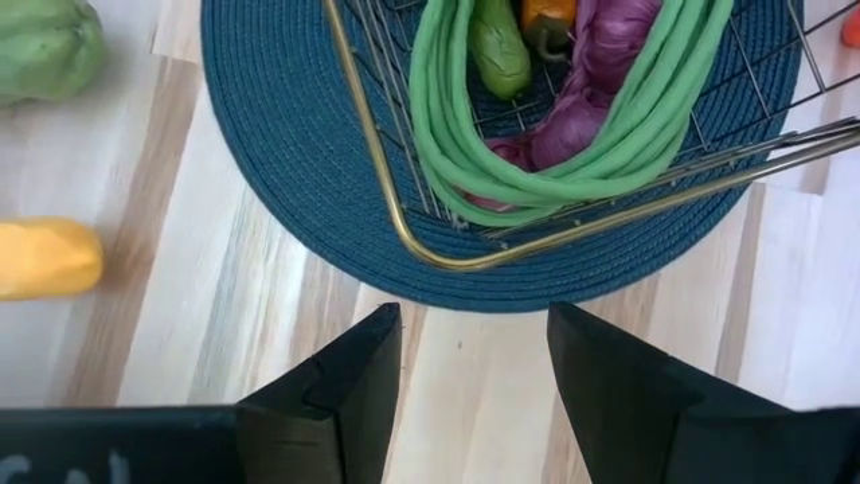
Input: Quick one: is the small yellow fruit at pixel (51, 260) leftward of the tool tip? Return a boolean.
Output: True
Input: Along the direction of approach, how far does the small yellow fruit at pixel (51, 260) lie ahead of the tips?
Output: 0.122 meters.
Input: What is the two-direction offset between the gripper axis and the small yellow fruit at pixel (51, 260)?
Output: 0.220 meters left; 0.032 meters down.
